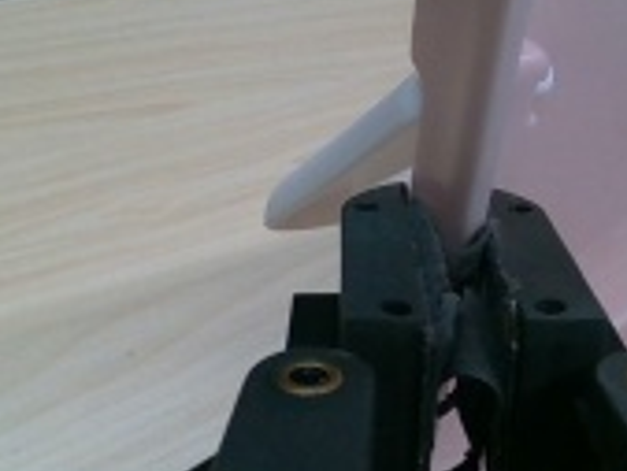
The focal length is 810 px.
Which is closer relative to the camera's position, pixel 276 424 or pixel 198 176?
pixel 276 424

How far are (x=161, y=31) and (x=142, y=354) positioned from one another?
8.38 inches

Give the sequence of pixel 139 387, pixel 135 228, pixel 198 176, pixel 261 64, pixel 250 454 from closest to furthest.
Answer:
pixel 250 454
pixel 139 387
pixel 135 228
pixel 198 176
pixel 261 64

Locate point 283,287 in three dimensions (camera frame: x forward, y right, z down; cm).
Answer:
(33.9, -1.2, 2.1)

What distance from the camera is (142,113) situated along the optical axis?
40.2cm

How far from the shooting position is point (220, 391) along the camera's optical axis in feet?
0.991

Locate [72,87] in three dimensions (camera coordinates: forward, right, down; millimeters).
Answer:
(407, -119, -74)

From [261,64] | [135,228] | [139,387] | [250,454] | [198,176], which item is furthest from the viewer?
[261,64]

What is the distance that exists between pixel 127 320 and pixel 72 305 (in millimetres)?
22

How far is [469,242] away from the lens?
106 mm

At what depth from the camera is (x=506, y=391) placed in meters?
0.082

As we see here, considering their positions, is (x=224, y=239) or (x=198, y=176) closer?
(x=224, y=239)

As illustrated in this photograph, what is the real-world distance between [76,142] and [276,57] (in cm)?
12.5

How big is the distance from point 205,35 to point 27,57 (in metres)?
0.094

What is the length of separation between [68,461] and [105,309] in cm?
6.4

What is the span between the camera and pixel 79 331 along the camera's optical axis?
31.2 centimetres

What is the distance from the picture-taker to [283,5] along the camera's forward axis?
48.5 cm

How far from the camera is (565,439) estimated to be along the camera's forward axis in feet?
0.265

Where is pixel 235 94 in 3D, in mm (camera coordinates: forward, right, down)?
(421, -40, -73)

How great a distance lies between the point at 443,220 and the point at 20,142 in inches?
12.21

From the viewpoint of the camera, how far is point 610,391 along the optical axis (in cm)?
7.1

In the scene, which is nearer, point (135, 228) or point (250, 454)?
point (250, 454)

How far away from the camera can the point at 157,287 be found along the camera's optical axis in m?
0.331
